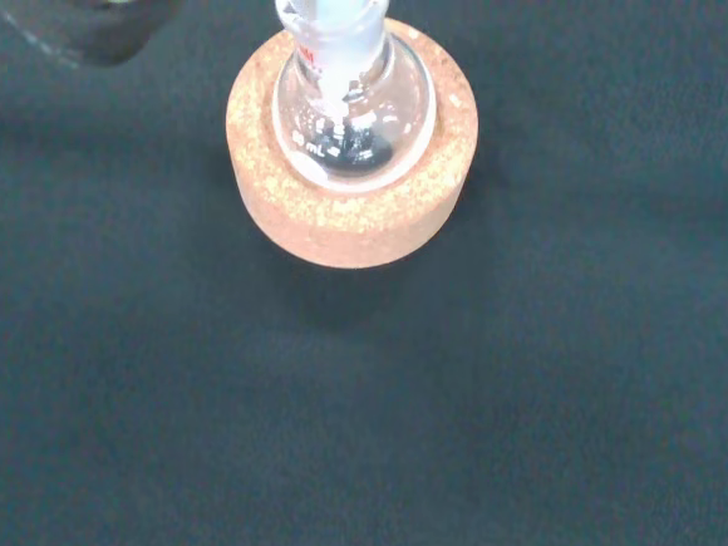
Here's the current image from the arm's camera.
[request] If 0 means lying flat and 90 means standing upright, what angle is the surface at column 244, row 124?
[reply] 15°
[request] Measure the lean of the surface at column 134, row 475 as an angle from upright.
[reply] 90°
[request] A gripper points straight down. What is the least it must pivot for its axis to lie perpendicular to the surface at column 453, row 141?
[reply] 8°
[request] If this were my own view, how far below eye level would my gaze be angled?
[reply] 70°
